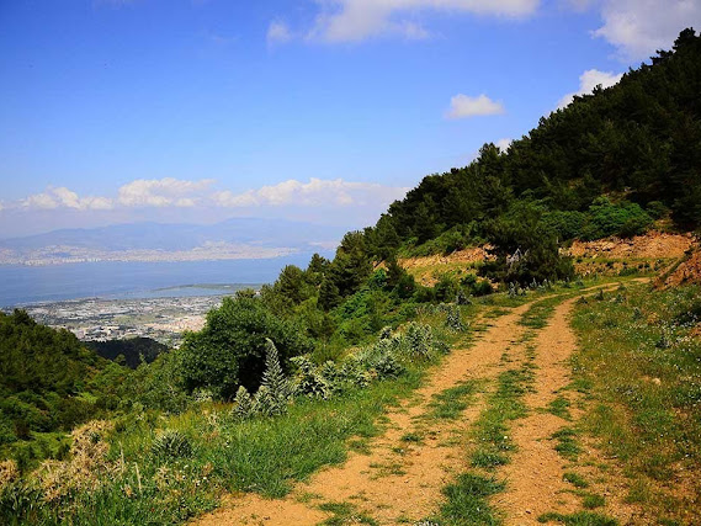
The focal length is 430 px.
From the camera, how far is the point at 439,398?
12308mm

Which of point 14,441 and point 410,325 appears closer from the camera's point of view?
point 410,325

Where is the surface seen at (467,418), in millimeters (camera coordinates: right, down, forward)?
(2891, 3845, 10635)

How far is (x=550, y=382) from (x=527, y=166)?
49.0m

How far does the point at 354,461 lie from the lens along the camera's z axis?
8463 mm

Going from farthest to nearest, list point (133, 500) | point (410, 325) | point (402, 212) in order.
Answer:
point (402, 212), point (410, 325), point (133, 500)

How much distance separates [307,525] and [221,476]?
2.10m

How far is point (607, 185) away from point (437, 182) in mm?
23857

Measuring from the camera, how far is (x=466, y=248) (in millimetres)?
48268

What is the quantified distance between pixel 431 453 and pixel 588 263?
35.2 meters

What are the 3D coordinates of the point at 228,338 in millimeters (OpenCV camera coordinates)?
(-6483, 3997, 22533)

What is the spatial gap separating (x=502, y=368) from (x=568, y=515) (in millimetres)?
9053

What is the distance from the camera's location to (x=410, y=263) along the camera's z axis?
178ft

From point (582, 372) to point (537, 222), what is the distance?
33.6 metres

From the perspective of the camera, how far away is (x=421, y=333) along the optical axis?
18085 millimetres

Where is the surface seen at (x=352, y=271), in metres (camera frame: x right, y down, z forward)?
(0.27, 1.06, 51.83)

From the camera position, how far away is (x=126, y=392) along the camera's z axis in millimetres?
55110

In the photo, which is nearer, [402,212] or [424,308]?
[424,308]

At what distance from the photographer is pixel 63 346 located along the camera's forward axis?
64969 mm

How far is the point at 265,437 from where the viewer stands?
8.98 m

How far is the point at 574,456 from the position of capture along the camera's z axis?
8.05m

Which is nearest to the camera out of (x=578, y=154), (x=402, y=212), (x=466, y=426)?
(x=466, y=426)

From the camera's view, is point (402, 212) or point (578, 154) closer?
point (578, 154)
